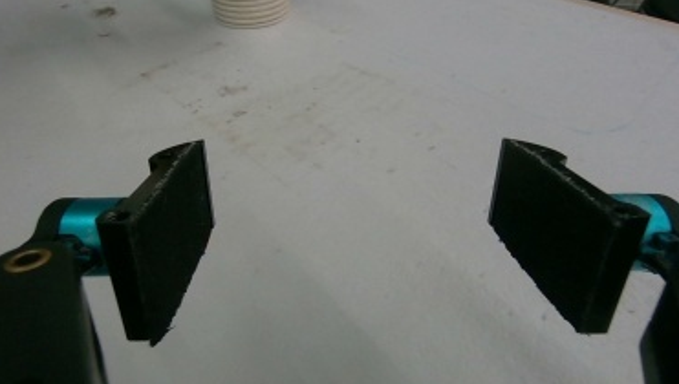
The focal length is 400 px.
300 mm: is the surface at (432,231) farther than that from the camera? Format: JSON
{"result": false}
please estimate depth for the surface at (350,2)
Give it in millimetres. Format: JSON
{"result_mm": 394}
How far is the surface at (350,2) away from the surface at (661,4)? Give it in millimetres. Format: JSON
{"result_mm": 910}
